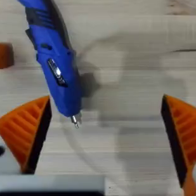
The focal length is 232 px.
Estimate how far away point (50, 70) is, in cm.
34.8
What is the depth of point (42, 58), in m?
0.349
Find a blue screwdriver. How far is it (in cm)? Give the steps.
Pixel: (50, 52)
Edges: (38, 63), (73, 50)
Span in the image = √((73 − 38)² + (63 − 50)²) = 37 px
Real span ≈ 5.8 cm
Distance = focal length × real span / span in the image = 232 × 5.8 / 37 = 36.4 cm
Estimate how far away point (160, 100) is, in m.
0.402
